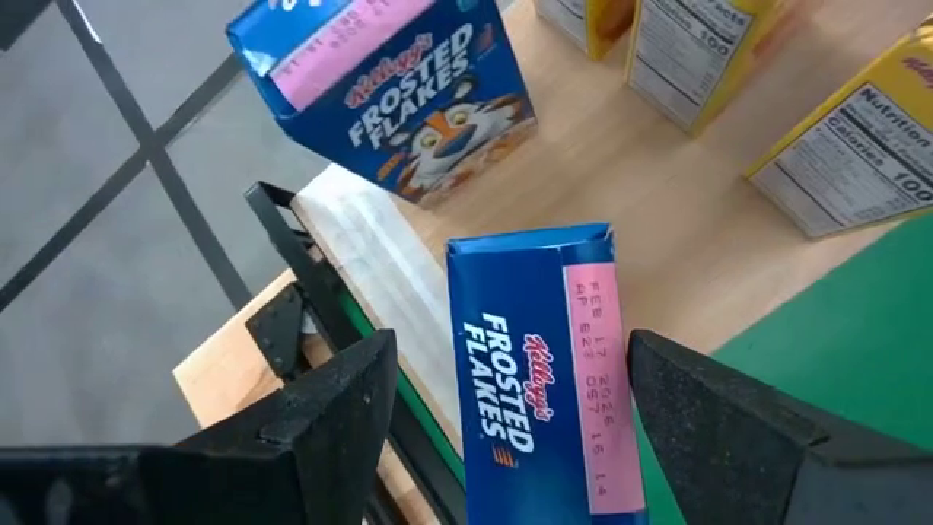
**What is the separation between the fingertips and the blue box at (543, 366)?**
8 millimeters

